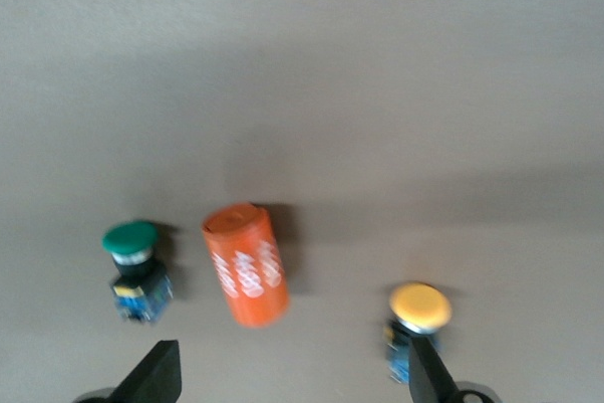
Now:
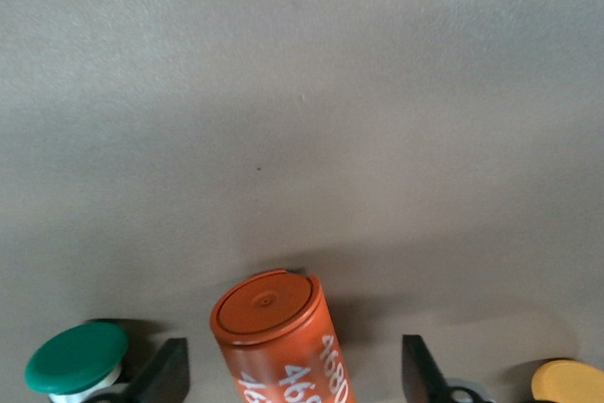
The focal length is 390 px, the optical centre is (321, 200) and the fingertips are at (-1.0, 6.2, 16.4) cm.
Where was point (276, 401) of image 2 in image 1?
[232, 272]
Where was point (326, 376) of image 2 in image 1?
[263, 265]
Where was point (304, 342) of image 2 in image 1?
[250, 241]
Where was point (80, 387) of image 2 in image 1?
[129, 252]
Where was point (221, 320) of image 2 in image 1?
[208, 225]
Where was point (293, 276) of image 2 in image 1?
[252, 206]
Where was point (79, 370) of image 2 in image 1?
[129, 244]
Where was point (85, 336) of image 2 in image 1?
[133, 227]
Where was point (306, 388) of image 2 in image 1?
[251, 269]
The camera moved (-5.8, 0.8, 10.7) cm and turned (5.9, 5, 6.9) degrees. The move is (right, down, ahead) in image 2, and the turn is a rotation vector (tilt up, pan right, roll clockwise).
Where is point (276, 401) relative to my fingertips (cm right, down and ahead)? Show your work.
In image 1: (232, 272)
Lens distortion: small
With the camera's turn undone = (232, 272) rotated by (-5.9, -5, -6.9) degrees = (205, 330)
Disparity in x = 205 − 276 = -71 px
Pixels from centre = 205 − 321 = -116 px
Depth = (focal length × move right − pixels from centre × move ahead) ÷ disparity = (390 × (-5.8) − (-116) × 10.7) ÷ (-71) = (-2262 − (-1241.2)) ÷ (-71) = -1020.8 ÷ (-71) = 14.4 cm
Right of the camera = (x − centre x) × depth ÷ focal length = (276 − 321) × 14.4 ÷ 390 = -1.7 cm
Down from the camera = (y − centre y) × depth ÷ focal length = (401 − 200) × 14.4 ÷ 390 = 7.4 cm
From the fingertips = (right, down, depth) − fingertips = (-1.7, 7.4, 14.4) − (-1.0, 6.2, 16.4) = (-0.7, 1.2, -2.0) cm
Would closing now pinch that exact spot? maybe
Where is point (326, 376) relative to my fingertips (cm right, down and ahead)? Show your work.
In image 1: (263, 265)
Lens distortion: small
With the camera's turn undone = (263, 265) rotated by (-5.9, -5, -6.9) degrees = (237, 317)
Disparity in x = 237 − 326 = -89 px
Pixels from centre = 237 − 321 = -84 px
Depth = (focal length × move right − pixels from centre × move ahead) ÷ disparity = (390 × (-5.8) − (-84) × 10.7) ÷ (-89) = (-2262 − (-898.8)) ÷ (-89) = -1363.2 ÷ (-89) = 15.3 cm
Right of the camera = (x − centre x) × depth ÷ focal length = (326 − 321) × 15.3 ÷ 390 = 0.2 cm
Down from the camera = (y − centre y) × depth ÷ focal length = (376 − 200) × 15.3 ÷ 390 = 6.9 cm
From the fingertips = (right, down, depth) − fingertips = (0.2, 6.9, 15.3) − (-1.0, 6.2, 16.4) = (1.2, 0.7, -1.1) cm
Would closing now pinch that exact spot? yes
